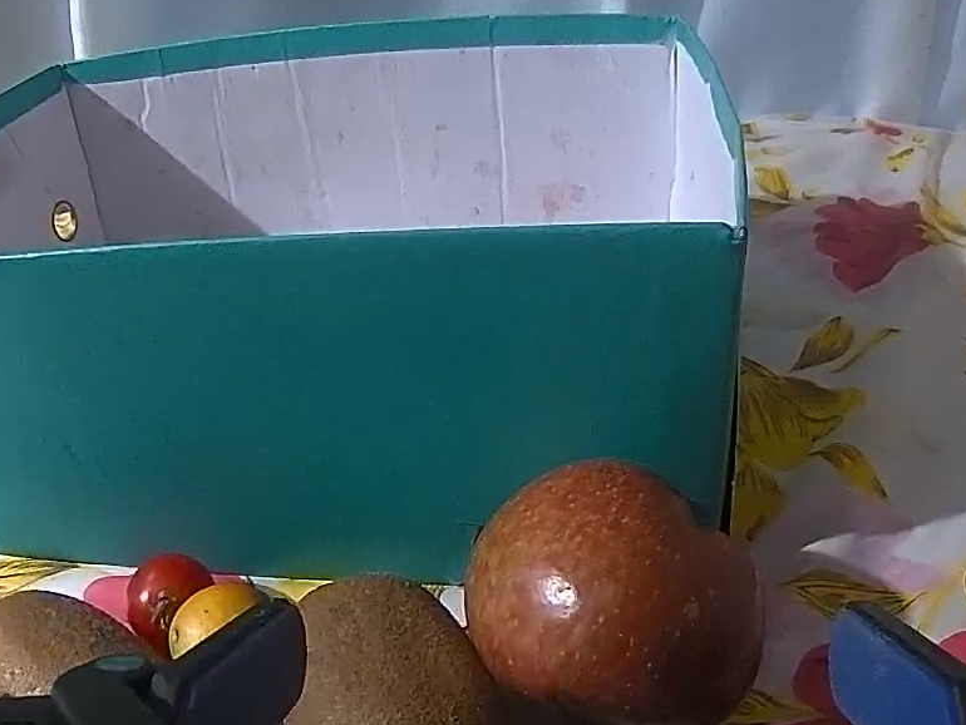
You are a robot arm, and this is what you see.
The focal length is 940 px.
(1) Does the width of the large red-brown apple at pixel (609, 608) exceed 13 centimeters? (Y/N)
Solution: N
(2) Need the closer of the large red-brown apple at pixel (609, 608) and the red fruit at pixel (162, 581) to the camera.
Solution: the large red-brown apple
